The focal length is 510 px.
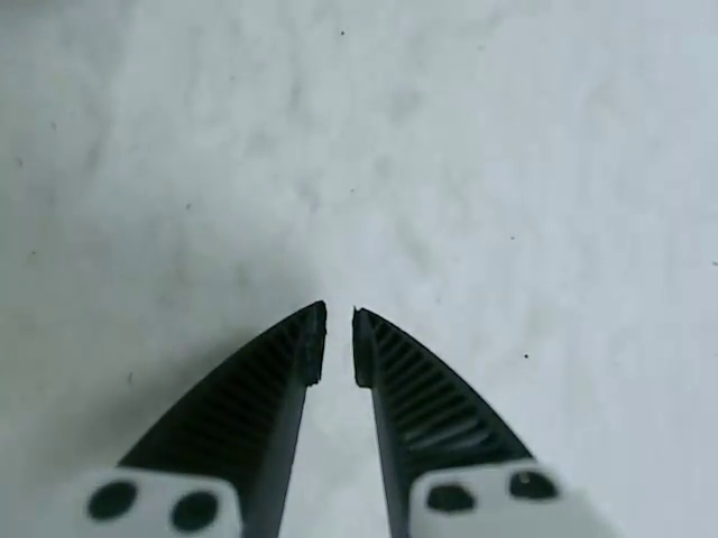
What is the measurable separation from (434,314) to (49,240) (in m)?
0.11

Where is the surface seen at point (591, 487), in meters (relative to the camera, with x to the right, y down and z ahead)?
(0.079, 0.075, 0.170)

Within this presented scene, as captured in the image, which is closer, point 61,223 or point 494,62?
point 61,223

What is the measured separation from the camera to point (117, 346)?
0.13 metres

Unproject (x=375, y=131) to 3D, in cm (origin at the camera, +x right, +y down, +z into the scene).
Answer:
(0.7, -4.0, 15.8)

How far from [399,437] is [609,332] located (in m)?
0.12

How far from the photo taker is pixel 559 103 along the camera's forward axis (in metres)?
0.18

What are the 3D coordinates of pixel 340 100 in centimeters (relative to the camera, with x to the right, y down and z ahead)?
(-0.4, -4.9, 15.6)

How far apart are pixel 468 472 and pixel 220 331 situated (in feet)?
0.27

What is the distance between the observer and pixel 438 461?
8.5cm

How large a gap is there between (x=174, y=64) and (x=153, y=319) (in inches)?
2.78

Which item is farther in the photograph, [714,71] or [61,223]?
[714,71]

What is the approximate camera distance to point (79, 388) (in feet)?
0.42

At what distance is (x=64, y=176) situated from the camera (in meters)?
0.13

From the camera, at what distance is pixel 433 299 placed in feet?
0.52

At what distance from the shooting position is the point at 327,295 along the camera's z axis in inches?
5.86

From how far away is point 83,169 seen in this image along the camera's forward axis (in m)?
0.13

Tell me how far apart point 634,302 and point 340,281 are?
0.11 metres

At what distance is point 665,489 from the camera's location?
17.9 cm

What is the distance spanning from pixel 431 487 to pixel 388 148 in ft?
0.35

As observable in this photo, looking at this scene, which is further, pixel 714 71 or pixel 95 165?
pixel 714 71
